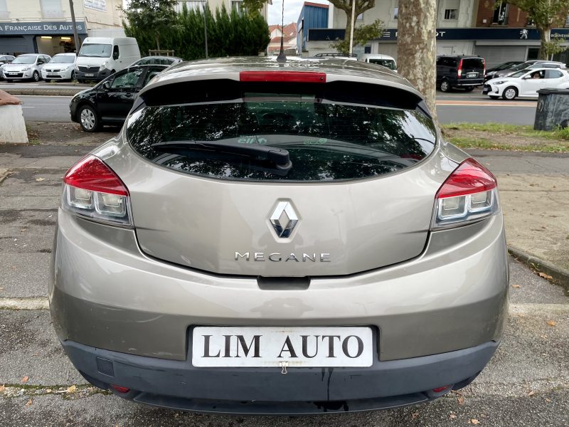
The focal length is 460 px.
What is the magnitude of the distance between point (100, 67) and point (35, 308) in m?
22.2

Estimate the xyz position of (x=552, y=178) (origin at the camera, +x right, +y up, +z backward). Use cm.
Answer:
(388, 51, -670)

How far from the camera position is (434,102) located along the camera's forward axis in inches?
376

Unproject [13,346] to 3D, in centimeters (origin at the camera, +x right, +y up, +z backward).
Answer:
(-155, -76, -265)

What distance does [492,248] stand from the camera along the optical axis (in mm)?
1728

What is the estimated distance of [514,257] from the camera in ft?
13.1

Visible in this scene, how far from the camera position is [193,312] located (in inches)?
60.4

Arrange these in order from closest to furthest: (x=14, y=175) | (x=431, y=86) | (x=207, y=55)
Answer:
(x=14, y=175) → (x=431, y=86) → (x=207, y=55)

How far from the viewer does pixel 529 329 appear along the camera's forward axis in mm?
2896

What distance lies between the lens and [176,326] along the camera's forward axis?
155cm

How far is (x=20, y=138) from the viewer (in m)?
8.60

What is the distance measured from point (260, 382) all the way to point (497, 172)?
21.3 feet

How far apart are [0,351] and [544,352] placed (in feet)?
10.1

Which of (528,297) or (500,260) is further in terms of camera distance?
(528,297)

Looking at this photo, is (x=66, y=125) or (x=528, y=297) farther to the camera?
(x=66, y=125)

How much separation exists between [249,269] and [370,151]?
632mm

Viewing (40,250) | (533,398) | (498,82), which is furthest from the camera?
(498,82)

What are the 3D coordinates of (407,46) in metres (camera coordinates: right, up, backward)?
(2.46, 3.35, -9.30)

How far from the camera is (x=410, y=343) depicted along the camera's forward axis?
1.58 meters

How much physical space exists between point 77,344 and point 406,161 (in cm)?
139

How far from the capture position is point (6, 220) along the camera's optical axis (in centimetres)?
477

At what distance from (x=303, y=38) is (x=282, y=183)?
42694mm

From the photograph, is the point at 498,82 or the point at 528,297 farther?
the point at 498,82
